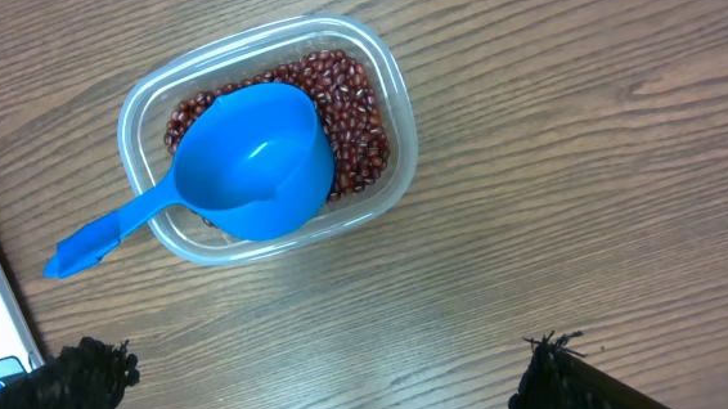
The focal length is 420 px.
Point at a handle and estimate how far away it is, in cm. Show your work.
Position in the image: (82, 247)
Opposite edges: (44, 275), (175, 188)
Size in the image = sqrt((175 - 44)^2 + (275 - 188)^2) = 157 px
Physical size ≈ 8.6 cm
Depth = focal length * physical size / size in the image = 420 * 8.6 / 157 = 23.0 cm
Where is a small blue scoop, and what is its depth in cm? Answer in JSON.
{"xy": [248, 176], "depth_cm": 26.7}
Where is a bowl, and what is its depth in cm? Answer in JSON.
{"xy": [223, 63], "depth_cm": 22.8}
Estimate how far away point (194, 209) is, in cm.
20.9
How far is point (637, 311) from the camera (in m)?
0.319
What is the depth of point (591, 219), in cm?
30.7
